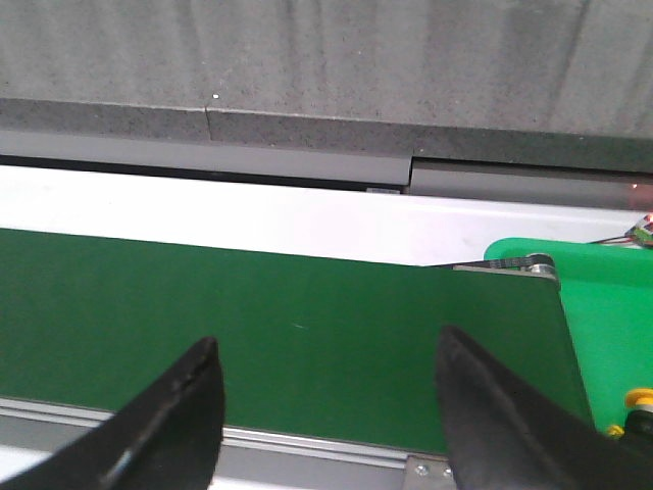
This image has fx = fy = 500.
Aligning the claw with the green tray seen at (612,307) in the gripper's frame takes 251 mm right and 148 mm down.
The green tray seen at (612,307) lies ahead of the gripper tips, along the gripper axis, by 301 mm.
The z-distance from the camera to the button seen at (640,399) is 355 mm.
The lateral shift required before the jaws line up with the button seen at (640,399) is 218 mm right.
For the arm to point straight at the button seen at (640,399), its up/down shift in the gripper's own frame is 163 mm down.
